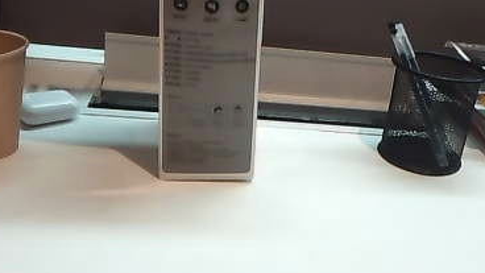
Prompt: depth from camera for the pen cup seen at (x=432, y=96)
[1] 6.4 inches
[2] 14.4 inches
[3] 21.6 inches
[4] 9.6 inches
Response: 3

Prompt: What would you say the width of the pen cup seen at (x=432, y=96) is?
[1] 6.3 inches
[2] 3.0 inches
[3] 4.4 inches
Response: 2

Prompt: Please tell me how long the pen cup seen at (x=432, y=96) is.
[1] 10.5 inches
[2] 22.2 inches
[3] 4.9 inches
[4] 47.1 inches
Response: 3

